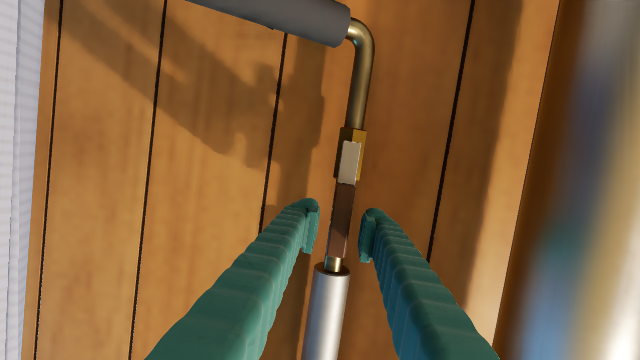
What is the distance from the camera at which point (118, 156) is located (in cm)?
40.9

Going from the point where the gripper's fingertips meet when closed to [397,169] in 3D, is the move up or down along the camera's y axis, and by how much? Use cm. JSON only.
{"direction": "up", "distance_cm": 6.0}

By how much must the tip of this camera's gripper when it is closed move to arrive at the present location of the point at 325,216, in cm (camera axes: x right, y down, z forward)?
(-1.1, 0.0, 9.7)

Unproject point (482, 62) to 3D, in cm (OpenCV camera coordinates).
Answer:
(19.6, -14.2, 37.0)

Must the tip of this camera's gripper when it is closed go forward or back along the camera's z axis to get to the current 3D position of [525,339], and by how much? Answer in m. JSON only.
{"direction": "back", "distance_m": 0.040}

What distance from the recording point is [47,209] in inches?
16.59

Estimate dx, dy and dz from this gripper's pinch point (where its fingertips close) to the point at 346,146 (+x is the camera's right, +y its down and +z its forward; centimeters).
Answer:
(0.8, -8.0, 0.1)

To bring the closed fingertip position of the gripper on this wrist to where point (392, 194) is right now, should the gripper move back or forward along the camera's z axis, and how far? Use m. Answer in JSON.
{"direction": "forward", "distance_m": 0.089}

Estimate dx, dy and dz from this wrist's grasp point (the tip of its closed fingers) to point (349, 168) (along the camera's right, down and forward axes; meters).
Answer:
(0.011, -0.059, 0.002)

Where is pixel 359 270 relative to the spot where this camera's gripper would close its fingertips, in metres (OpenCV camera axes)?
(0.033, 0.070, 0.098)

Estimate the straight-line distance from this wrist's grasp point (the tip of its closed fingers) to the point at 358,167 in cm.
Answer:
7.1

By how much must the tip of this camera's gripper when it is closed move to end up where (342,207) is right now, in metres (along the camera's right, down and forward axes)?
(0.004, -0.020, 0.003)

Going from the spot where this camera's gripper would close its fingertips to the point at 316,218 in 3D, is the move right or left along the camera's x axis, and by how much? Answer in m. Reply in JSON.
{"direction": "left", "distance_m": 0.022}

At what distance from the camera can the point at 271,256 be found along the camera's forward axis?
153mm

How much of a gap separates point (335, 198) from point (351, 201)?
1.6cm

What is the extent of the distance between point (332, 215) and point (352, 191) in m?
0.03

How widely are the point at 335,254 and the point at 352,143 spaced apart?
11.1 centimetres

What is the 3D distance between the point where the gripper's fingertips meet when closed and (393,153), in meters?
0.14

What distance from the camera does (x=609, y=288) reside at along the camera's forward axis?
0.22 m

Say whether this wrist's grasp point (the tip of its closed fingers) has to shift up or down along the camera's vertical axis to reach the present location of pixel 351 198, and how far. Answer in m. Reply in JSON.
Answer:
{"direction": "up", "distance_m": 0.029}
